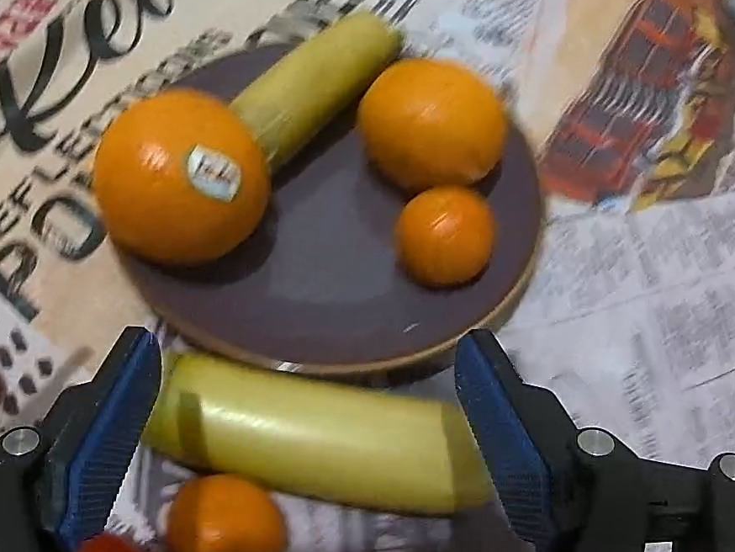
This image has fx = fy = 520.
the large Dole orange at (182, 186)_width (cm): 6.3
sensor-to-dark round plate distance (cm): 19.9
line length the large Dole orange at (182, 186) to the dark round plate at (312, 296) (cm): 6.6
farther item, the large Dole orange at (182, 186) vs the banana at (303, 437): large Dole orange
